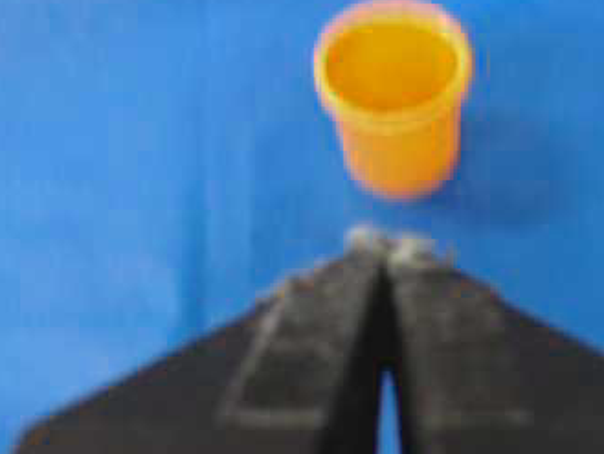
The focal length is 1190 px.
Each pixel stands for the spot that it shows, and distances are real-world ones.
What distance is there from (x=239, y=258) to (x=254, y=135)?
0.06 meters

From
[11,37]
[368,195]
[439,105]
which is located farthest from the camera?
[11,37]

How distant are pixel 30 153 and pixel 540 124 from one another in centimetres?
22.2

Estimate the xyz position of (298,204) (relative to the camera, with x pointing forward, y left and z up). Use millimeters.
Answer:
(498, 1, 9)

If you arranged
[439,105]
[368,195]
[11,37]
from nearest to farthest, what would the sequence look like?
[439,105] → [368,195] → [11,37]

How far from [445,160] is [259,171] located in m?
0.08

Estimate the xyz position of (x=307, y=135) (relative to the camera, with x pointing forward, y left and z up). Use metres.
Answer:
(0.518, -0.002, 0.040)

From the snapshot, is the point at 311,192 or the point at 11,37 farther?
the point at 11,37

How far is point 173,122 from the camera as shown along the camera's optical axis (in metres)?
0.53

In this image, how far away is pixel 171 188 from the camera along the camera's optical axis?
51.1 cm

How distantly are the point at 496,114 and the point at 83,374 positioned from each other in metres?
0.20

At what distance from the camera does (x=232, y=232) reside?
0.49 m

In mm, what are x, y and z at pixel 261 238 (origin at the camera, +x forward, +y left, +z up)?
(491, 16, -5)

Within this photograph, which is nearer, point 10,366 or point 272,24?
point 10,366

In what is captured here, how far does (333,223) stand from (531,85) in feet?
0.36

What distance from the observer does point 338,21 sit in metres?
0.55

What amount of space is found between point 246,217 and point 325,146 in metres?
0.05

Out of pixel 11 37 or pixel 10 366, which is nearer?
pixel 10 366

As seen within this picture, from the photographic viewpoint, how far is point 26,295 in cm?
49.1

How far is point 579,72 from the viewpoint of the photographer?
0.52 metres

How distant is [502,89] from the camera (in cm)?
51.9

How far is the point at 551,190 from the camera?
0.49 metres

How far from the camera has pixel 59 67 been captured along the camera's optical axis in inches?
21.95
